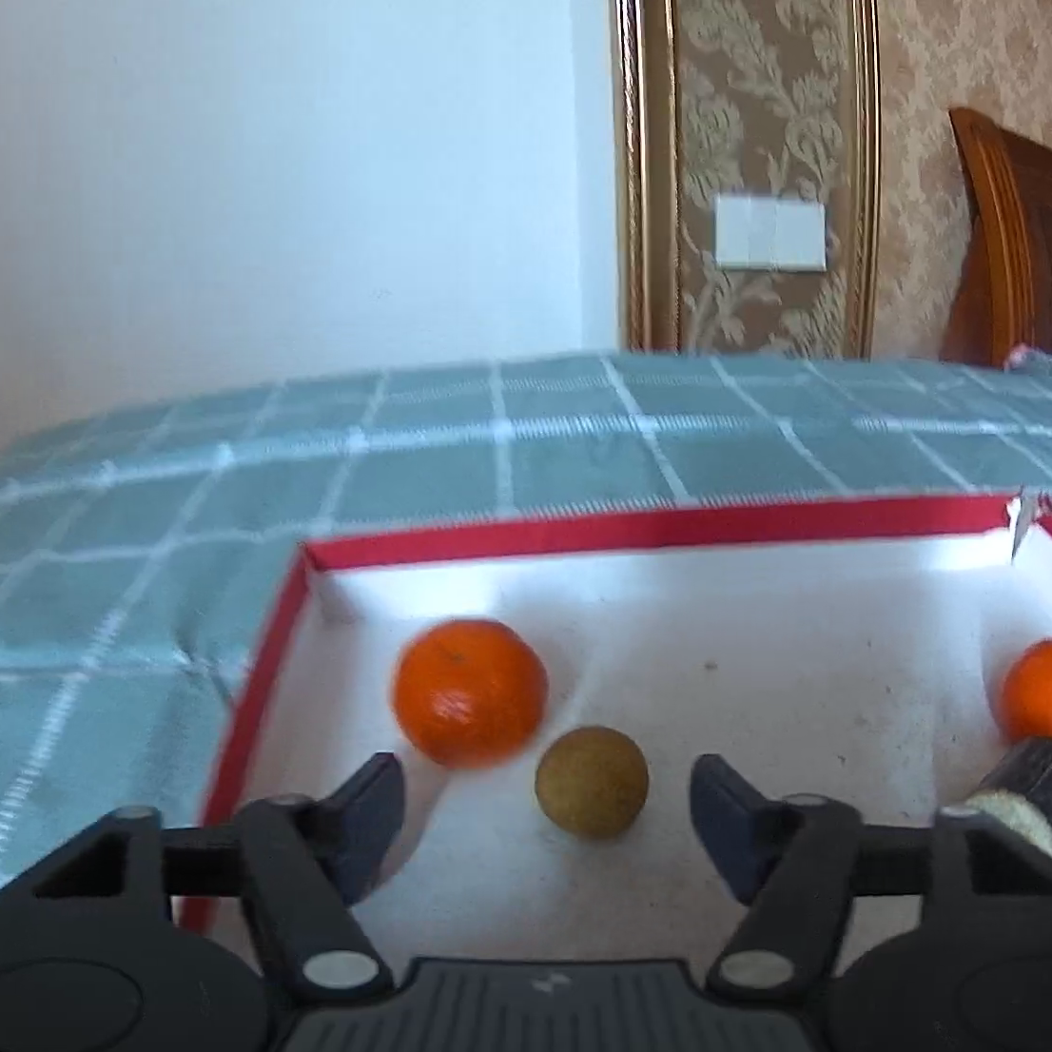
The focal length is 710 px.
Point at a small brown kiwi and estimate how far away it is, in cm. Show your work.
Location: (593, 775)
Opposite edges: (564, 829), (621, 732)
Apparent size = sqrt((621 - 564)**2 + (829 - 732)**2) = 113 px
Physical size ~ 2.8 cm
Distance = focal length * physical size / apparent size = 710 * 2.8 / 113 = 17.6 cm
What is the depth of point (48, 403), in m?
0.648
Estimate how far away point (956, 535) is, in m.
0.277
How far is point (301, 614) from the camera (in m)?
0.240
